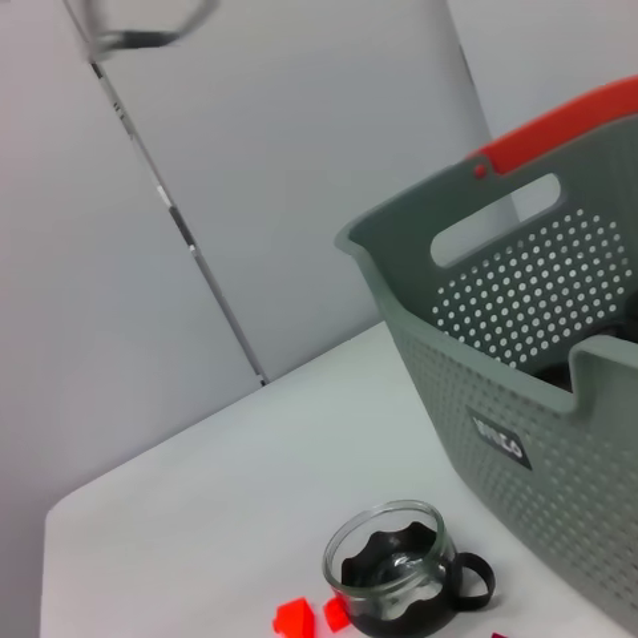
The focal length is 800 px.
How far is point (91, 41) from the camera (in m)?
0.69
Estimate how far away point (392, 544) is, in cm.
49.8
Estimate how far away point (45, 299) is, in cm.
74.2
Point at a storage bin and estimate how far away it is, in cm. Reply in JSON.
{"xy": [618, 451], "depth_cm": 30.5}
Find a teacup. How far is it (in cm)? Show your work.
Location: (395, 573)
Endpoints: (341, 600), (454, 545)
Size in pixels = √((454 − 341)² + (600 − 545)²) = 126 px
Real size ≈ 7.0 cm
Depth = focal length × real size / size in pixels = 800 × 7.0 / 126 = 44.4 cm
